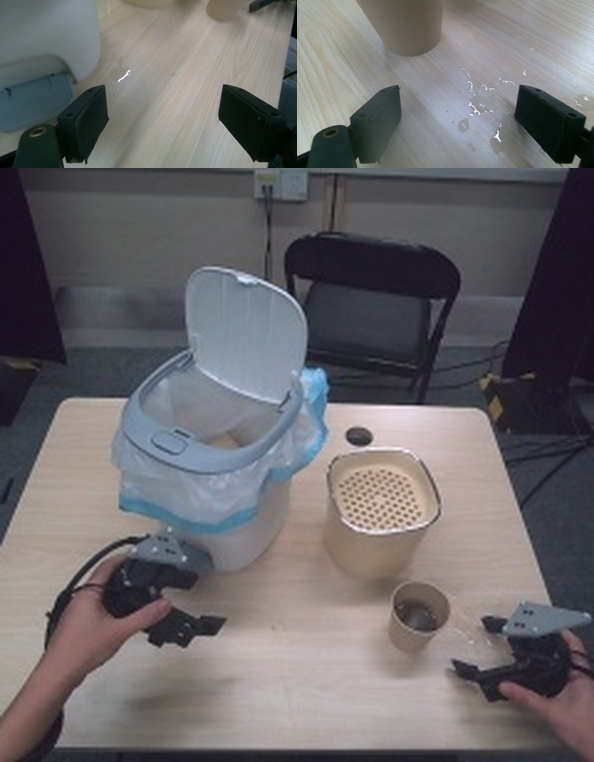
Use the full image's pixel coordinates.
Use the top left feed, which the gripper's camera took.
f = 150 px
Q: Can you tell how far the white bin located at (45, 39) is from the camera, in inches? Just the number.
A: 4.2
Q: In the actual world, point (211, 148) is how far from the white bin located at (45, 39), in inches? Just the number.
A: 7.6
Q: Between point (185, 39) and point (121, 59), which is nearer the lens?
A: point (121, 59)
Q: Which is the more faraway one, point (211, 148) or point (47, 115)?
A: point (211, 148)
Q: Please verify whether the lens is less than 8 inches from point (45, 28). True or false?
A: True.
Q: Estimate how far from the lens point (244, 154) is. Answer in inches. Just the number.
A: 7.0
